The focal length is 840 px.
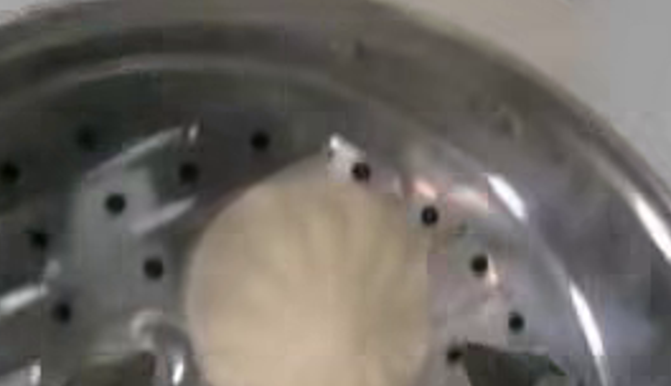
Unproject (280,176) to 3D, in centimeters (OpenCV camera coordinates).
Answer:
(-1.8, -0.5, 26.4)

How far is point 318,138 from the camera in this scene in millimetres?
266

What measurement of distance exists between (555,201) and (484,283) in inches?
1.57

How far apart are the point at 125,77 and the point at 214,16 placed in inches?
2.05

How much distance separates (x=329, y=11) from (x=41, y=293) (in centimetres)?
12.1

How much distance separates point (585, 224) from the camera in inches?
9.72

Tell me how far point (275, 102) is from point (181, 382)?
0.09 m

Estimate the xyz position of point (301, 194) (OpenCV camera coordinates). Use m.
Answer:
(-0.011, 0.000, 0.263)

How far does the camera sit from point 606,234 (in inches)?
9.55

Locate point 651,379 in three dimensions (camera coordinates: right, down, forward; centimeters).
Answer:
(9.7, 5.7, 26.2)

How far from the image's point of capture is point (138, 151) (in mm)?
255

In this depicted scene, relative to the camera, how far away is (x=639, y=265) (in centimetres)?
23.8

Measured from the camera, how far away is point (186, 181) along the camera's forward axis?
25.9cm

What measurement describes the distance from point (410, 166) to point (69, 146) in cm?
10.6

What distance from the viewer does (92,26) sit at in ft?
0.65

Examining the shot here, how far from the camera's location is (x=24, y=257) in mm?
246

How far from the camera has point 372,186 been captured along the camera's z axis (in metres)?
0.27
